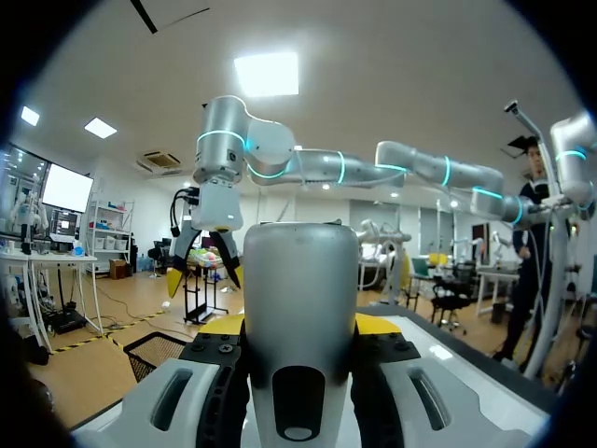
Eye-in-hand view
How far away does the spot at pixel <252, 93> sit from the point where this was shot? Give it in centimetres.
about 169.9 centimetres
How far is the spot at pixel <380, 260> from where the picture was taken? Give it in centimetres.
about 445.1 centimetres
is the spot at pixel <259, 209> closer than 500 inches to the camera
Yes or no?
yes
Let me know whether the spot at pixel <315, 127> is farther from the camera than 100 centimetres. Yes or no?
yes
